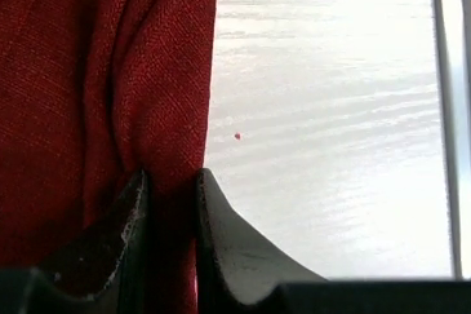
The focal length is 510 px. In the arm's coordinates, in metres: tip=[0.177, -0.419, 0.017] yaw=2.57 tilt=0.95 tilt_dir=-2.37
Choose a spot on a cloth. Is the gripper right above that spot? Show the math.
Cloth: at (161, 39)
Going straight down, the gripper lands at: (169, 181)
Gap right in the image ≈ -0.004 m
Gap up in the image ≈ 0.041 m
Image right, in the arm's axes = (cos(yaw), sin(yaw)) = (cos(2.57), sin(2.57)) = (-0.841, 0.541)
Image up, in the arm's axes = (-sin(yaw), cos(yaw)) = (-0.541, -0.841)
Move = gap right × image right + gap up × image up = -0.004 × (-0.841, 0.541) + 0.041 × (-0.541, -0.841) = (-0.019, -0.037) m
Goal = tip + move = (0.177, -0.419) + (-0.019, -0.037) = (0.158, -0.456) m
Length of the move = √((-0.019)² + (-0.037)²) = 0.042 m
Lined up (within 0.02 m)? 0.042 ≥ 0.02, so no
